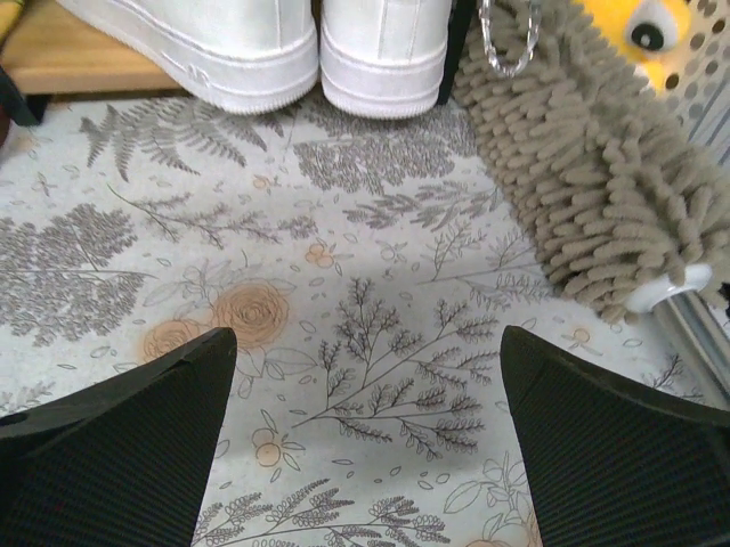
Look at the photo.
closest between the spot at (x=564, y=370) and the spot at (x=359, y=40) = spot at (x=564, y=370)
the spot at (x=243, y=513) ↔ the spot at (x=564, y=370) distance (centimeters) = 15
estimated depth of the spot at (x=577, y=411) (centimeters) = 9
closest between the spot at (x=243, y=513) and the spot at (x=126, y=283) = spot at (x=243, y=513)
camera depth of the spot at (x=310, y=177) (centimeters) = 28
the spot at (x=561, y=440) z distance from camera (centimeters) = 10
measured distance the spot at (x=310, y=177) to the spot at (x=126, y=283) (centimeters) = 12
